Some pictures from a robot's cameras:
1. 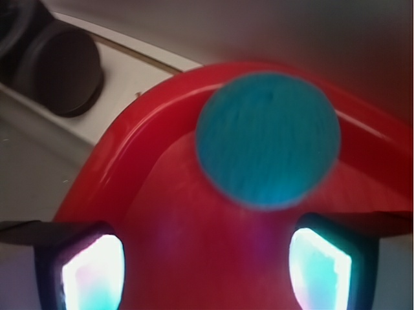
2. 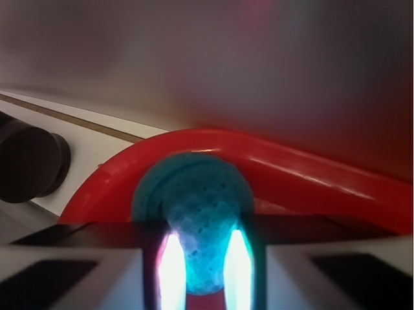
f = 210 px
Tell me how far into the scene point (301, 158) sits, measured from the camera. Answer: 0.067 meters, roughly.
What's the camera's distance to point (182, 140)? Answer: 0.077 meters from the camera.
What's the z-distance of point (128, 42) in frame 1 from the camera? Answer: Around 0.108 meters.
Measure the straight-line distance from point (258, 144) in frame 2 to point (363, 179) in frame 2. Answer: Around 0.034 meters, point to point.
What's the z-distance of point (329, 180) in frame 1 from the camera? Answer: About 0.084 meters.
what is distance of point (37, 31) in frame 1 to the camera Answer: About 0.066 meters.
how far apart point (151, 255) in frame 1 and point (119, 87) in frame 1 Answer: Close to 0.080 meters.
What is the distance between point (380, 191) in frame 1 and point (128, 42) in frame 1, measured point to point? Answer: About 0.136 meters apart.
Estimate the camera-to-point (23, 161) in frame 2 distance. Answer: It's about 0.083 meters away.
